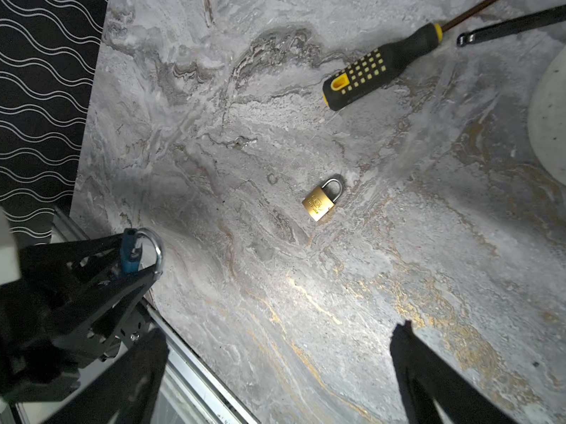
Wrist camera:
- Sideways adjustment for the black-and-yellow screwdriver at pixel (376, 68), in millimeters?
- 81 mm right or so.
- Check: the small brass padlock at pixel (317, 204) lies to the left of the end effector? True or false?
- False.
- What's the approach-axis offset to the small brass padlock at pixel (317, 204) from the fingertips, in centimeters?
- Roughly 14.4 cm.
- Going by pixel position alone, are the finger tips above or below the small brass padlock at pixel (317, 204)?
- The finger tips appear below the small brass padlock at pixel (317, 204) in the picture.
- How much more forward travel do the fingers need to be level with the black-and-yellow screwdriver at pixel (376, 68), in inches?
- 6.1 in forward.
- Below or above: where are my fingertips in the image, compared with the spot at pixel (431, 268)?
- In the image, the fingertips are below the spot at pixel (431, 268).
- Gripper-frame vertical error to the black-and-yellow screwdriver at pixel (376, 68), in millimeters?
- It's 95 mm up.
